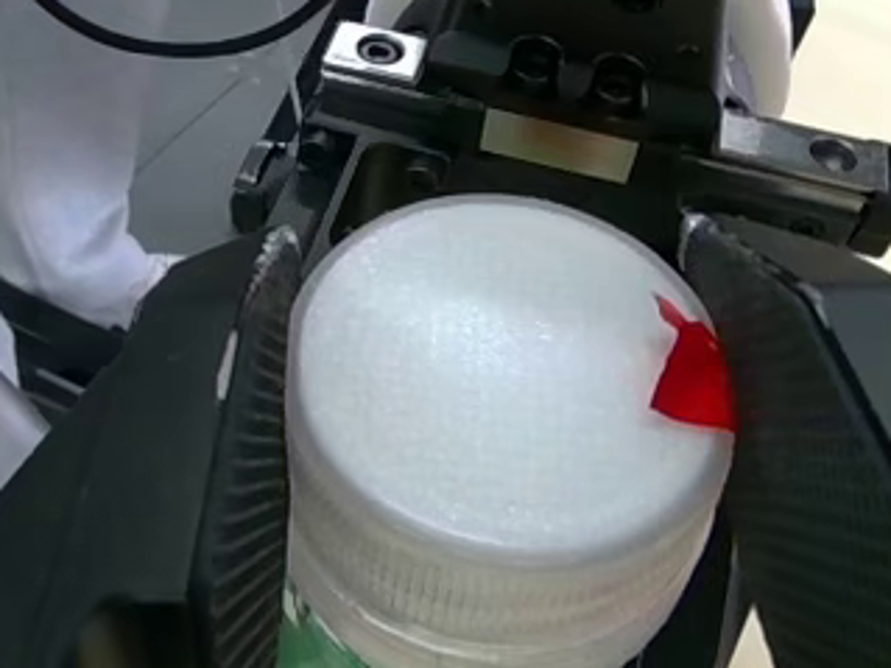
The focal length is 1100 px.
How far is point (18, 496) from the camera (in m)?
0.064
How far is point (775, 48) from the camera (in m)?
0.154
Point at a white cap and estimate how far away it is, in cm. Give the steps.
Location: (498, 507)
Opposite edges: (291, 449), (730, 449)
Size in the image = 730 − 291 = 439 px
Actual size ≈ 3.5 cm
Depth = focal length × actual size / size in the image = 1100 × 3.5 / 439 = 8.8 cm
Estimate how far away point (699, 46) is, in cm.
13.0
